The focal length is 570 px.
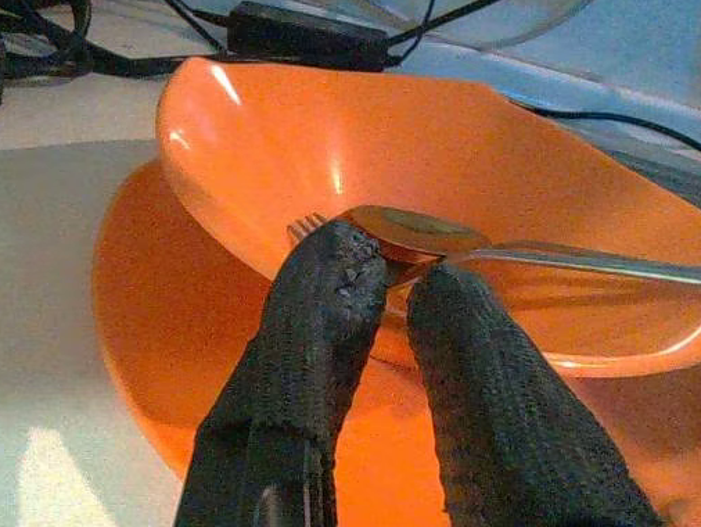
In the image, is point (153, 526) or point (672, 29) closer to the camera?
point (153, 526)

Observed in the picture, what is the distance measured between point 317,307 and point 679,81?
1.712 feet

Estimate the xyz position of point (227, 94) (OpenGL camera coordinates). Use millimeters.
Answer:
(-48, 65, -215)

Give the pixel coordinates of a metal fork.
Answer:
[547,258]

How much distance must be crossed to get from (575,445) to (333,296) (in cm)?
4.0

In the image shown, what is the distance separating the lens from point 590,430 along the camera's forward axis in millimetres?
65

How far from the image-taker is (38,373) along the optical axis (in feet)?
0.535

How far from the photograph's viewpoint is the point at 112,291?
0.180 metres

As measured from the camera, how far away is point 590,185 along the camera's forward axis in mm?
242

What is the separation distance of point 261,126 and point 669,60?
0.410 metres

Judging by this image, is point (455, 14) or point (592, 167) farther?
point (455, 14)

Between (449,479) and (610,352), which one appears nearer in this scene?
(449,479)

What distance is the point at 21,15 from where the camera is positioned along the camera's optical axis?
0.366 m

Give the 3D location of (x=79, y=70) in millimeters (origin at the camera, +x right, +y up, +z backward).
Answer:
(-172, 123, -347)

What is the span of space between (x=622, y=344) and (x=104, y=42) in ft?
1.324

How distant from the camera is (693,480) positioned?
0.569ft

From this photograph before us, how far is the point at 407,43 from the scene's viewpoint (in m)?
0.487

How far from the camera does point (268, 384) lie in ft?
0.213
